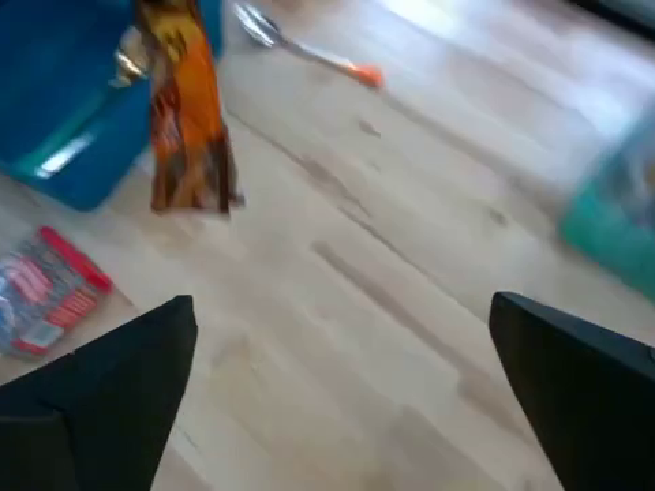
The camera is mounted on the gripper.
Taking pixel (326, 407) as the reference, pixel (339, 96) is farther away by 12.2 centimetres.
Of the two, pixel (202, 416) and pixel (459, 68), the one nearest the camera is pixel (202, 416).
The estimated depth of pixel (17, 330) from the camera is 30.1 centimetres.
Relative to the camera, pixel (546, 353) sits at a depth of 9.4 centimetres.
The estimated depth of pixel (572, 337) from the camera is 8.7 centimetres.
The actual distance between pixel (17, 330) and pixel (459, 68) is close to 45.2 centimetres.
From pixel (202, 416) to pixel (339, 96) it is 31.6 centimetres.
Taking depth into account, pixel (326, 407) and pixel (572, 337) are 25.9 centimetres apart.
